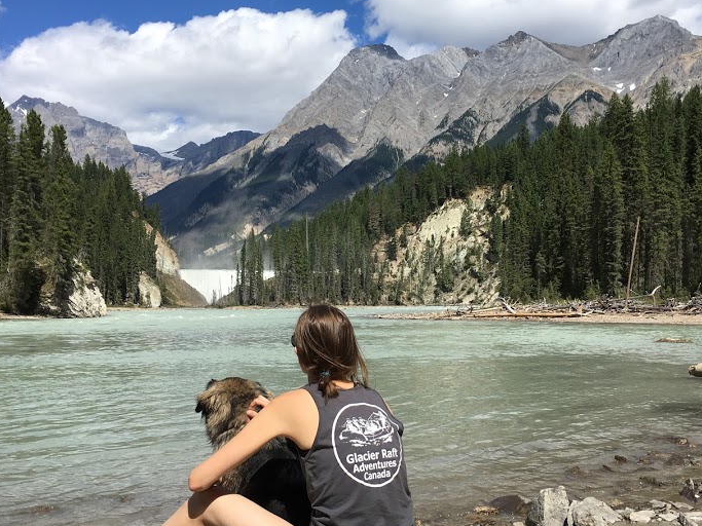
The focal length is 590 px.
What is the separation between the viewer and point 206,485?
3.34 meters

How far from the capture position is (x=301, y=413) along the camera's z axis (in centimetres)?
315

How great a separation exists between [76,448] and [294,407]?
783cm

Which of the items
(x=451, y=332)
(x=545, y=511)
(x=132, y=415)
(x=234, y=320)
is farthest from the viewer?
(x=234, y=320)

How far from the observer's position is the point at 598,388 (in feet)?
49.4

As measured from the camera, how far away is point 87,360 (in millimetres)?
23731

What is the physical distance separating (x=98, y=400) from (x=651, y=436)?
11.9m

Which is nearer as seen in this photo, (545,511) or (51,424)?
(545,511)

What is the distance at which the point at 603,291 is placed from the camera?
71.2 m

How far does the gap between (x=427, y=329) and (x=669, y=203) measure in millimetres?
44319

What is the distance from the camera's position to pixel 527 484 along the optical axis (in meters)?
7.19

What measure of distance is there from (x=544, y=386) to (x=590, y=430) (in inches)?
217

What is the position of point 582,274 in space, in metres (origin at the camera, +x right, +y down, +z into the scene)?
(30.69, 1.62, 77.91)

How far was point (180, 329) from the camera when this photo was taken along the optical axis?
46210 mm

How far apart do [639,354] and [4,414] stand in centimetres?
2154

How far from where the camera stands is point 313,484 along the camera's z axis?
3.14 m

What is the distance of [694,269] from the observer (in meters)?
62.4

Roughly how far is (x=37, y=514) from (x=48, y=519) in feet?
0.81

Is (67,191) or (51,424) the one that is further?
(67,191)

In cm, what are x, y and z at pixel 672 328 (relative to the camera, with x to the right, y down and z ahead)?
(2124, 433, 3850)

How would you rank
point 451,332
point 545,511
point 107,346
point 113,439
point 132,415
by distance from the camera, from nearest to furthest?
point 545,511
point 113,439
point 132,415
point 107,346
point 451,332

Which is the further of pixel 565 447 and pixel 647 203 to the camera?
pixel 647 203

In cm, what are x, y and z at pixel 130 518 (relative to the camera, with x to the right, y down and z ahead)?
(-235, 272, 620)
